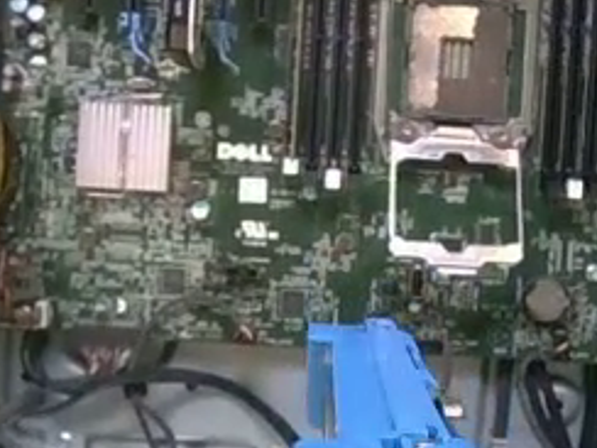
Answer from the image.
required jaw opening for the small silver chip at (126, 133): 4.3 centimeters
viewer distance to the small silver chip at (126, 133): 45.5 centimeters
